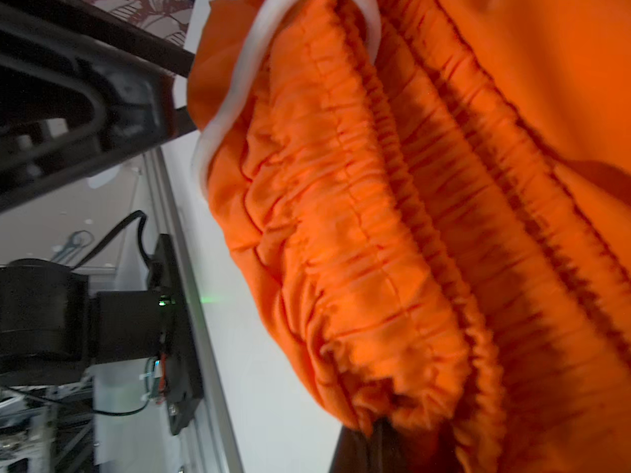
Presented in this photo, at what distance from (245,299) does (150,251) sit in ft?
0.924

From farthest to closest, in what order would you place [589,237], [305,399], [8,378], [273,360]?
[8,378], [273,360], [305,399], [589,237]

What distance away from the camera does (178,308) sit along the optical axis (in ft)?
1.147

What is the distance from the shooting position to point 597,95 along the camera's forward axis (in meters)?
0.075

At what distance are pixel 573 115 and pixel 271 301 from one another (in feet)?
0.310

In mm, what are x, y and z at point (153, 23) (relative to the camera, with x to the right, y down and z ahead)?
(-206, -258, 482)

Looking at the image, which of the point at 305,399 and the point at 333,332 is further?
the point at 305,399

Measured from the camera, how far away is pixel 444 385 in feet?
0.255

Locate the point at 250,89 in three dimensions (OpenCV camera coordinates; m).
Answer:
(-0.019, -0.043, 0.111)

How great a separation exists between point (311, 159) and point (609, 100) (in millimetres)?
76

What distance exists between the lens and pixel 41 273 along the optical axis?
305 millimetres

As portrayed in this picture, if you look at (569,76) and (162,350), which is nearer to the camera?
(569,76)

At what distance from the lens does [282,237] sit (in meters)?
0.101

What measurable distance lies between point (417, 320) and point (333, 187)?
40 mm

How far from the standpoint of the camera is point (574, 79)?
0.257ft

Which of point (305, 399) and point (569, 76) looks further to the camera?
point (305, 399)

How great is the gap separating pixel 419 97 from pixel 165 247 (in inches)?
14.04

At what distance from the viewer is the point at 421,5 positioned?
0.352 ft

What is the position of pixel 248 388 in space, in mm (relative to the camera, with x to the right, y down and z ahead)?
(-44, 98, 242)

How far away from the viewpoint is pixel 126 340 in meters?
0.334

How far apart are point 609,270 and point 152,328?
360mm

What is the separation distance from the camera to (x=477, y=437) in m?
0.078

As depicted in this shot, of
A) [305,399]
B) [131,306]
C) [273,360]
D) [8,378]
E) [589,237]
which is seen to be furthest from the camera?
[131,306]
